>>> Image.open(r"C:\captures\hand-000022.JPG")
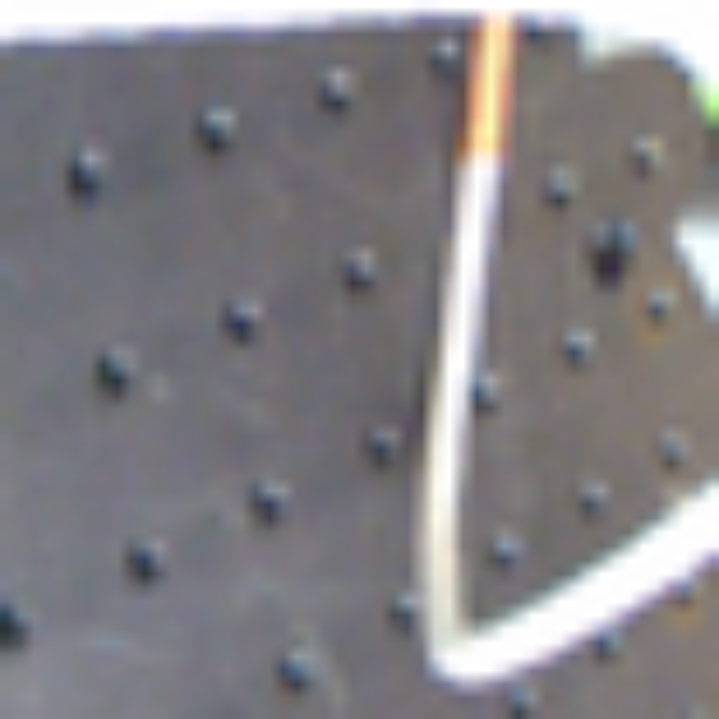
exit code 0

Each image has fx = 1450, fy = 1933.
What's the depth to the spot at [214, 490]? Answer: 24.3 centimetres
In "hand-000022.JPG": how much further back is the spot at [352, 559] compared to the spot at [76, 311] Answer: 3.4 centimetres
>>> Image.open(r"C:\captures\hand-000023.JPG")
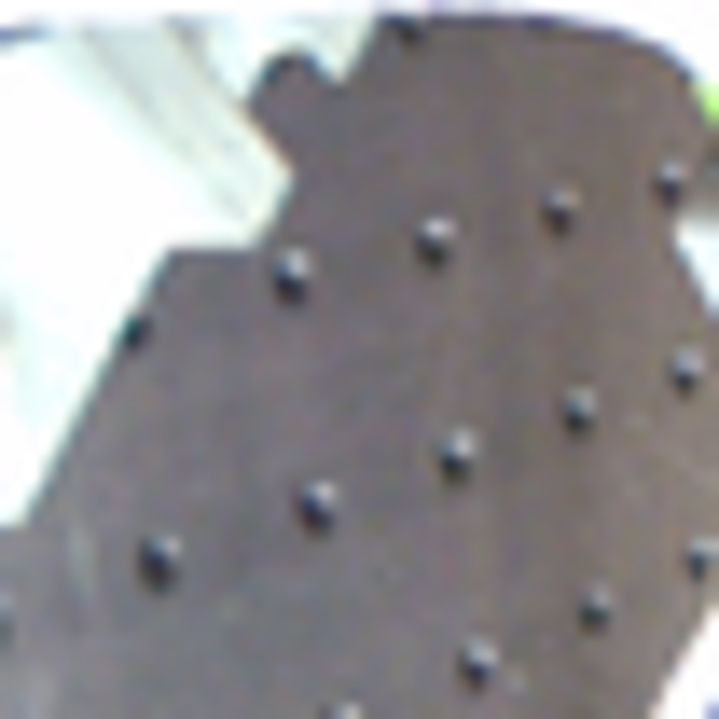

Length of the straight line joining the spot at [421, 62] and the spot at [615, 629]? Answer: 7.7 centimetres
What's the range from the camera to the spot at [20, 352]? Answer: 17.6 centimetres
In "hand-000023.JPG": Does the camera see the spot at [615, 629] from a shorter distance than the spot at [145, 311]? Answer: No
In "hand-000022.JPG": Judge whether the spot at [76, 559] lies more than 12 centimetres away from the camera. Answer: Yes
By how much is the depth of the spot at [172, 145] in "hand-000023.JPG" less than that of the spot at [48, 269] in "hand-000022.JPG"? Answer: 6.2 centimetres
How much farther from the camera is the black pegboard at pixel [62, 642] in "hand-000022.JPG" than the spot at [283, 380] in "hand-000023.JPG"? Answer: 3.1 centimetres
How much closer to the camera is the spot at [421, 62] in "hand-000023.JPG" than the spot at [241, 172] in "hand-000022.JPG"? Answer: 3.3 centimetres
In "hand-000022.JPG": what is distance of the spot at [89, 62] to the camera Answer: 22.4 centimetres
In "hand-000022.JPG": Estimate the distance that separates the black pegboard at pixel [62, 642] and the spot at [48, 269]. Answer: 4.5 centimetres
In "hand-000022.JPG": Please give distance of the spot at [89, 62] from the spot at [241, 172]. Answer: 3.1 centimetres
